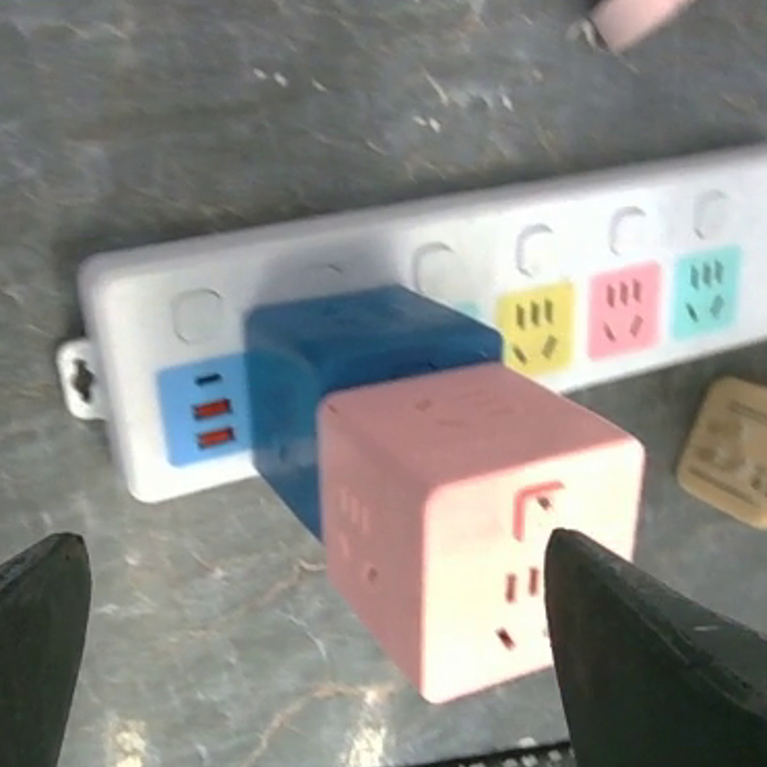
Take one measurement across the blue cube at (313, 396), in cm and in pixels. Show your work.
Real size ≈ 7.4 cm
Edges: (253, 456), (418, 293)
Size in the image = sqrt((418 - 253)^2 + (456 - 293)^2) = 232 px
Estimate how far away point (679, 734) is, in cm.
9.1
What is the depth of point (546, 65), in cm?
33.0
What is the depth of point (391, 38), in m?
0.303
